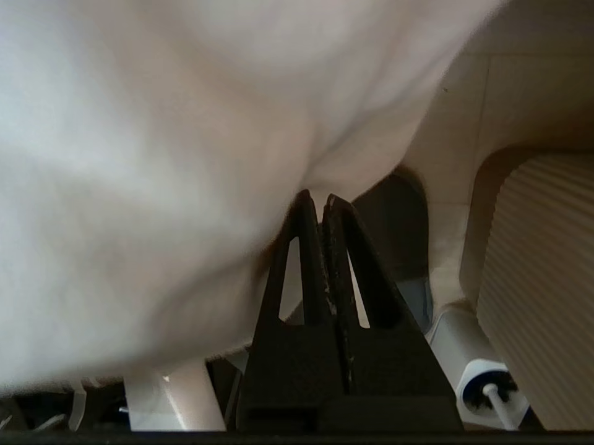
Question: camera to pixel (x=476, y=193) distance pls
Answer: 24.3 in

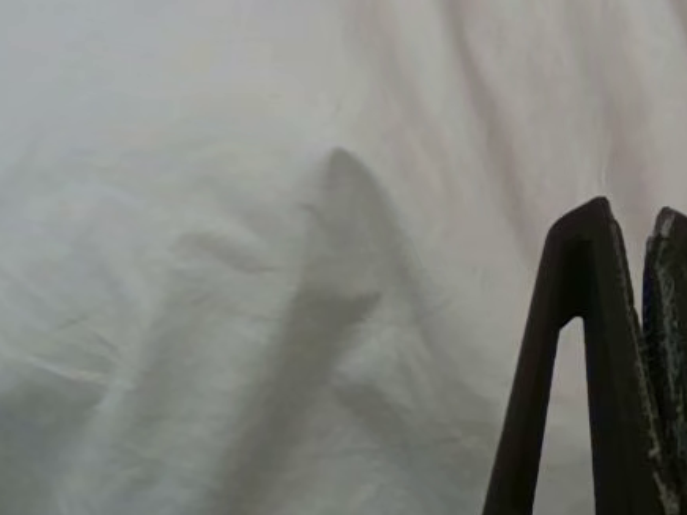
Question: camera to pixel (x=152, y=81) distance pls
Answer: 14.9 in

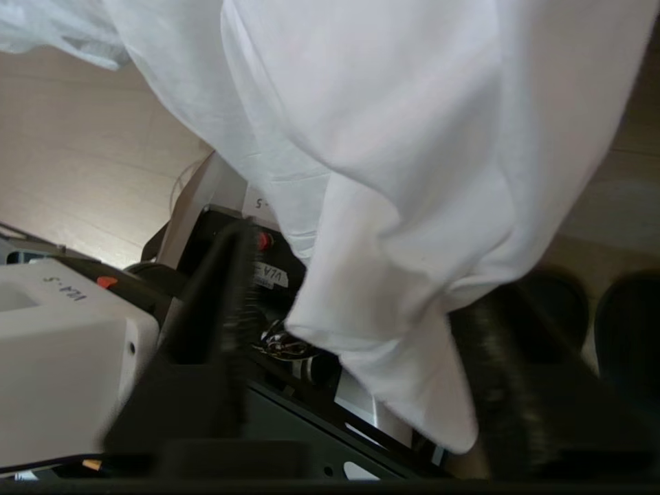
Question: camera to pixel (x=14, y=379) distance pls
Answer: 11.7 in

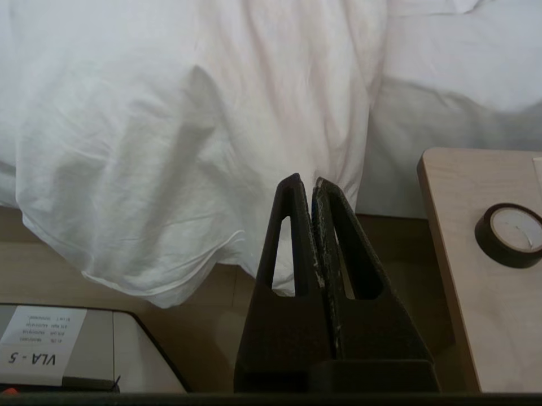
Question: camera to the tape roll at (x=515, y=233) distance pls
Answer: 12.0 in

